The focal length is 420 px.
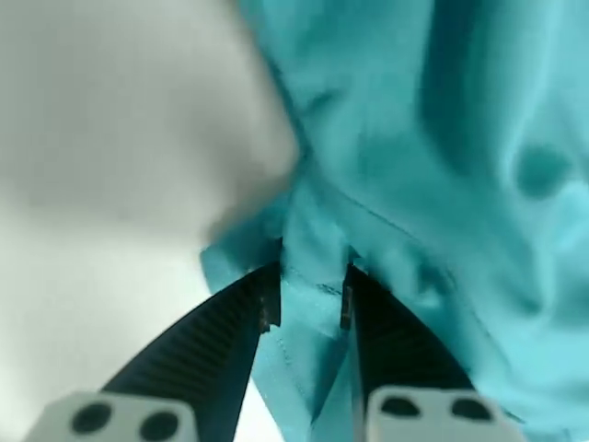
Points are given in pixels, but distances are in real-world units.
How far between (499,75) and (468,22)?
0.013 m

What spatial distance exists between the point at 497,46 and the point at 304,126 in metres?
0.046

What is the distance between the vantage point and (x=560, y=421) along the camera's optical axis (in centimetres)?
13.9

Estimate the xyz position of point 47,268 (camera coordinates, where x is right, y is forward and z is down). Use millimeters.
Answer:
(-81, 141, 18)

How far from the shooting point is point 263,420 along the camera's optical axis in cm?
17.3

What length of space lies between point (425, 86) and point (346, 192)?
32mm

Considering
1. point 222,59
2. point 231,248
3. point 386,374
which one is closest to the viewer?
point 386,374

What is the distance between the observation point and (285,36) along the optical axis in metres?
0.095

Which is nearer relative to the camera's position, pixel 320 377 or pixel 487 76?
pixel 487 76

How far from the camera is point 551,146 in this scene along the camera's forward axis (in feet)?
0.331

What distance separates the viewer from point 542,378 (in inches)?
5.18

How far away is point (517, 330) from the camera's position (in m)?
0.123

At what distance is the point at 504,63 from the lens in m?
0.090

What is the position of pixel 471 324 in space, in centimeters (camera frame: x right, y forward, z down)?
(5.4, 12.4, 3.2)

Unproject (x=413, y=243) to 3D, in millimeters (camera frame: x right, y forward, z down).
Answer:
(35, 116, 8)

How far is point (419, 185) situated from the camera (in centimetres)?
10.8

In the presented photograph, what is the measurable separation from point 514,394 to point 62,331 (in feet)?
0.519

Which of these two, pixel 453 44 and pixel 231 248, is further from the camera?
pixel 231 248

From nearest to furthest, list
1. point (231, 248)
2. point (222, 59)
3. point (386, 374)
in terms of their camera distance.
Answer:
1. point (386, 374)
2. point (222, 59)
3. point (231, 248)

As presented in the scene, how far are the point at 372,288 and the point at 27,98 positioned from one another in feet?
0.353

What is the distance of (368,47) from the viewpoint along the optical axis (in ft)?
0.307

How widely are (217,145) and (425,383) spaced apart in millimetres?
79

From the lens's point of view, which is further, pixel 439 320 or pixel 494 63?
pixel 439 320
